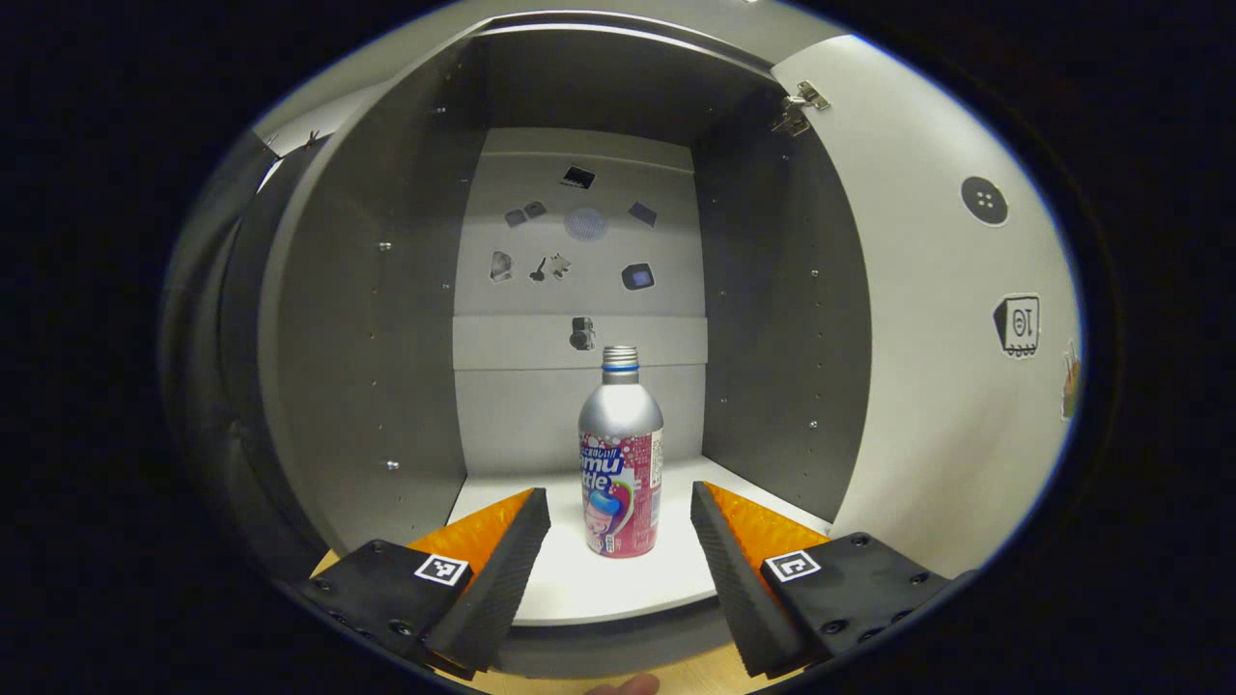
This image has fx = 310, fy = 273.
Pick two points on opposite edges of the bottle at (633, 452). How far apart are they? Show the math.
Real size: about 6.1 cm
Edge pixels: (579, 452), (663, 452)
Apparent size = 663 - 579 = 84 px
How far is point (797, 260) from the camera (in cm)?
27.1
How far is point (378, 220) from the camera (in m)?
0.15
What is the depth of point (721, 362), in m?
0.42
